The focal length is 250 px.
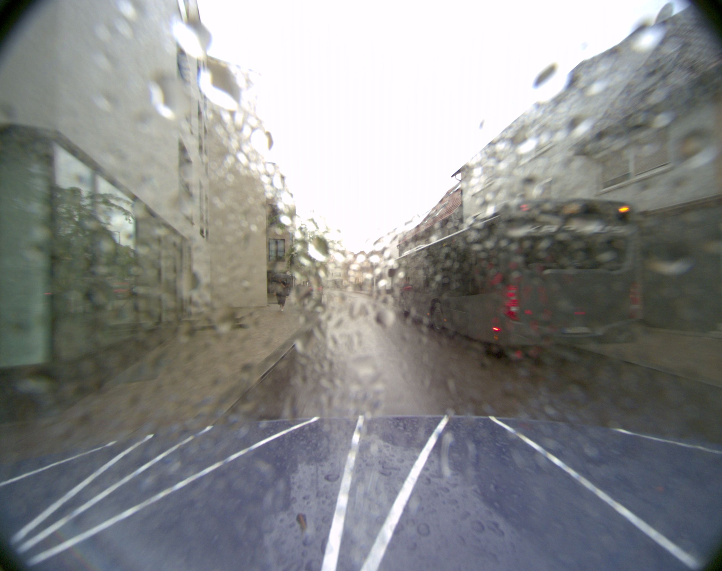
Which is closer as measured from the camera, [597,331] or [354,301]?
[597,331]

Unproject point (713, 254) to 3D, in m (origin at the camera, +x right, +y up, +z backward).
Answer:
(8.29, 0.78, -5.98)

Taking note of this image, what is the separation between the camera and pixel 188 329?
26.4 ft

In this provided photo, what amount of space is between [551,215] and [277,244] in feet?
83.8

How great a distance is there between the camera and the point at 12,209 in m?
2.96

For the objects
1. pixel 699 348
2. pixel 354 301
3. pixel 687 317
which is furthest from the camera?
pixel 354 301

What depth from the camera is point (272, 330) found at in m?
8.94

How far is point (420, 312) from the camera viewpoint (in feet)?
30.0

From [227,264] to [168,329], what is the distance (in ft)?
22.7

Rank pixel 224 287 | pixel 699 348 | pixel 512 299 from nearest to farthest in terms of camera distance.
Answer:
pixel 512 299, pixel 699 348, pixel 224 287

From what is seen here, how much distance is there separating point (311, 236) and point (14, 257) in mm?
14872

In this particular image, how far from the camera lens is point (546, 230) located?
168 inches

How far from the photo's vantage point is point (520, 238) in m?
4.33

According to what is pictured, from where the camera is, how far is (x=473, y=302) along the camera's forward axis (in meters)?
5.49

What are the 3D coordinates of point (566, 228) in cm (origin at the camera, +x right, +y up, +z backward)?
(361, 106, -447)

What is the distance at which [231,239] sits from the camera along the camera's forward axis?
46.2ft

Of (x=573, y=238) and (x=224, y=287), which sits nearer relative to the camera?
(x=573, y=238)

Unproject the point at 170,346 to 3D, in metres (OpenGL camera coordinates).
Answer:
(-5.02, -1.52, -6.65)

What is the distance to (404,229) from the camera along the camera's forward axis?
36.2 metres

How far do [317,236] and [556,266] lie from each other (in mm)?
14460

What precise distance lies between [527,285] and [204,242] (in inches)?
525

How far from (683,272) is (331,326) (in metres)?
10.3
